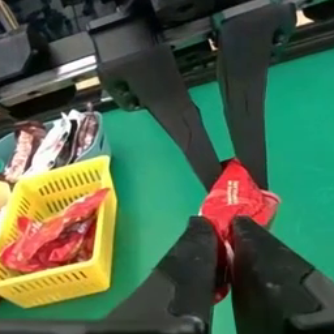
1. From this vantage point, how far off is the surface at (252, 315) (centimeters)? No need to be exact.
It's roughly 8 cm from the lens.
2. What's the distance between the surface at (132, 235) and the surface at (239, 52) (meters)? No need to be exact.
That's roughly 0.31 m.
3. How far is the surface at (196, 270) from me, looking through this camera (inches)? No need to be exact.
3 in from the camera.
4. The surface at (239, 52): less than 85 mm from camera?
No
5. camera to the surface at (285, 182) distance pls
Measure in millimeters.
I'd say 435 mm.
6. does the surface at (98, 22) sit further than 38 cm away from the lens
No
